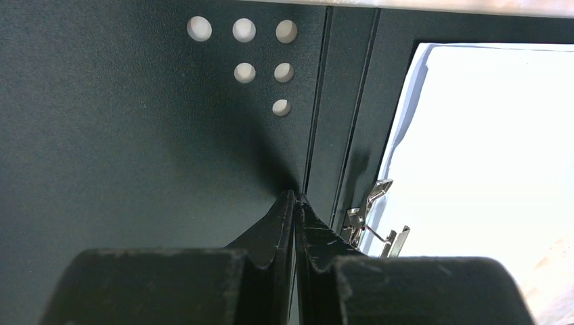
Query: Need depth of the spot at pixel (227, 193) from the camera. [cm] Round it. Leave out the unit.
Result: 14
Query: Tell me if the spot at pixel (227, 216) is nearer to the camera than 8 centimeters. Yes or no?
Result: no
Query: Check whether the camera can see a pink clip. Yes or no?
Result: no
